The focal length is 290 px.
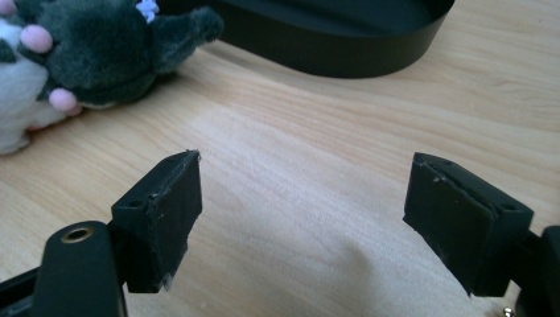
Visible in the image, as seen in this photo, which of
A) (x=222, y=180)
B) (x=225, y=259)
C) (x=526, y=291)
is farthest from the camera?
(x=222, y=180)

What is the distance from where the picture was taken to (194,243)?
0.389ft

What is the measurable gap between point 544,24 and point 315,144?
225 millimetres

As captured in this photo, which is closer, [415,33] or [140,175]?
[140,175]

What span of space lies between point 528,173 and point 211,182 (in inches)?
6.29

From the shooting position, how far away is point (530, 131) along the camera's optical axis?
16.1 centimetres

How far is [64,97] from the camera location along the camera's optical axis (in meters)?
0.130

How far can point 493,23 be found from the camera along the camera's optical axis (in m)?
0.222

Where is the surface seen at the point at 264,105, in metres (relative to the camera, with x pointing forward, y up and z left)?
(0.164, 0.030, 0.008)

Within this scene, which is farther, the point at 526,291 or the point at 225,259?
the point at 225,259

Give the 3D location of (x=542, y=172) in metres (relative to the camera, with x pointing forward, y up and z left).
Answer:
(0.146, -0.007, -0.135)

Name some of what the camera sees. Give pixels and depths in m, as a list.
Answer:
- plush toy (85, 53): 0.126 m

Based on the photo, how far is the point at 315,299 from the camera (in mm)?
109

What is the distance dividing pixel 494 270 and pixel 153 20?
0.572ft

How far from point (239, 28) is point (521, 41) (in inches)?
8.06

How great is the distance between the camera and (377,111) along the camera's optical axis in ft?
0.540

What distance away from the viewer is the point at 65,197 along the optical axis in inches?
5.02

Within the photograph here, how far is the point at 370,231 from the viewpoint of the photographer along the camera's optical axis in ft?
0.410
